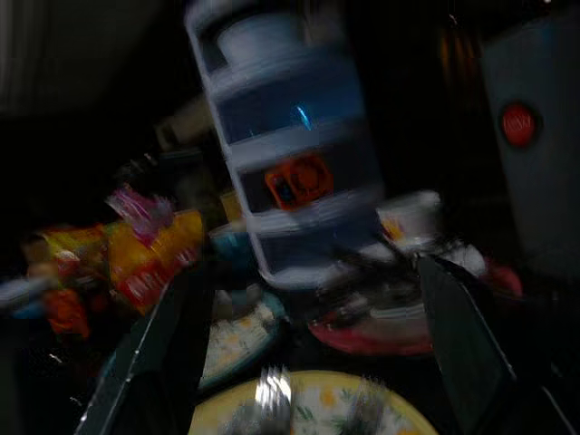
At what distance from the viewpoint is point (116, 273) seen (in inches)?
21.58

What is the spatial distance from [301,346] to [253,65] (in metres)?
0.35

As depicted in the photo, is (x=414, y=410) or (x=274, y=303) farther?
(x=274, y=303)

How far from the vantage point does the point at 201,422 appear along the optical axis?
273 millimetres

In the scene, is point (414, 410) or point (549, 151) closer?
point (414, 410)

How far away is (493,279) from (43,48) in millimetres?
884

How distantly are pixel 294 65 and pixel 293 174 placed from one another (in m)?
0.14

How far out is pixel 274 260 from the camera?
1.684 feet

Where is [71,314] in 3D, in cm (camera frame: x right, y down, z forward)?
(-33.3, 15.5, 55.5)

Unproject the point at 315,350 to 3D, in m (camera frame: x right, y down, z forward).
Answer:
(0.025, 0.130, 0.345)

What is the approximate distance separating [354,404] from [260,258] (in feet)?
0.95

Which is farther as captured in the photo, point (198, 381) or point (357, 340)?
point (357, 340)

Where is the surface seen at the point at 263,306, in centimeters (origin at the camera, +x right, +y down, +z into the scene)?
(-3.5, 12.5, 48.5)

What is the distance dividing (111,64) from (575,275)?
3.078ft

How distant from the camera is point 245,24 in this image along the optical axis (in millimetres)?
473

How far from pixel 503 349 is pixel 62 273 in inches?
25.13

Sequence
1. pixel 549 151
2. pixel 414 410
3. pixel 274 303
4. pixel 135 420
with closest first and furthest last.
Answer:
1. pixel 135 420
2. pixel 414 410
3. pixel 549 151
4. pixel 274 303

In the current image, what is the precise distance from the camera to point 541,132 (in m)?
0.34

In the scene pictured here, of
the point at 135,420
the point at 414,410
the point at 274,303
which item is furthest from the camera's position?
the point at 274,303

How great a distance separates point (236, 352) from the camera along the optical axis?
1.254 feet

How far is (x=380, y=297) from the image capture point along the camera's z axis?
0.34m

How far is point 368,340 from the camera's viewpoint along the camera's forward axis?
298 mm

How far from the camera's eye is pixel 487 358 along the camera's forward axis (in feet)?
0.23
